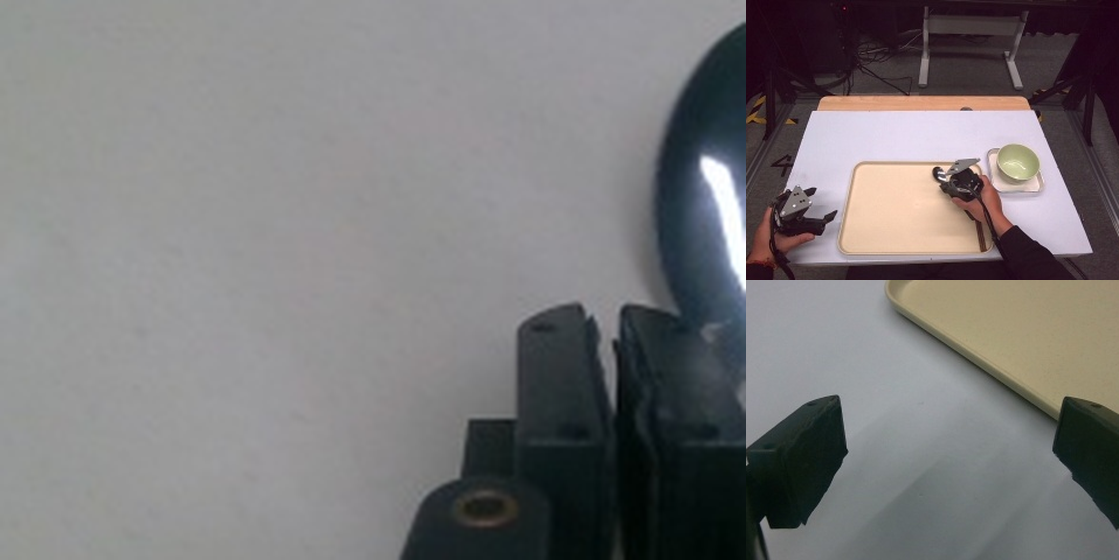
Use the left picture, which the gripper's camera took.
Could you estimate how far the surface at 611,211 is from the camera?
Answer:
about 0.123 m
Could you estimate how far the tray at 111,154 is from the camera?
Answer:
about 0.144 m
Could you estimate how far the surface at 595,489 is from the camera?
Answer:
about 0.072 m
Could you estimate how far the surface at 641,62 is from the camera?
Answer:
about 0.133 m
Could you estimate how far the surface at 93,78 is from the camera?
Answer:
about 0.152 m
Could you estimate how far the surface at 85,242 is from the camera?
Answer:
about 0.138 m
